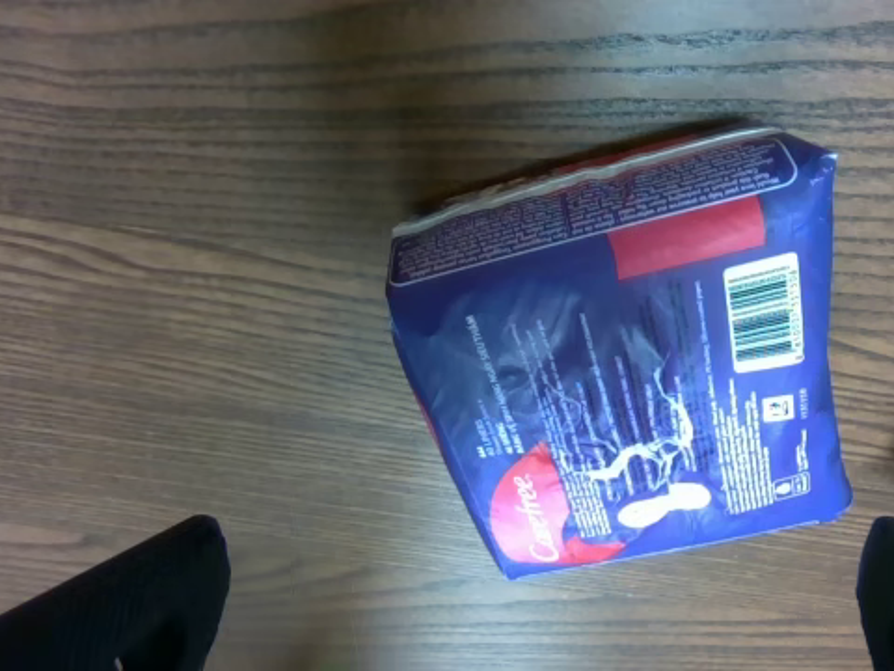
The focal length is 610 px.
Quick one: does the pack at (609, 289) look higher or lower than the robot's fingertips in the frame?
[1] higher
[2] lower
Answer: [1]
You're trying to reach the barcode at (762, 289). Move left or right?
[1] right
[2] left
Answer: [1]
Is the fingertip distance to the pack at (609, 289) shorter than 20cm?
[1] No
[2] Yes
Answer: [2]
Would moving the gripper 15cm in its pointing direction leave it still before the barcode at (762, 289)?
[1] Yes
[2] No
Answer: [2]
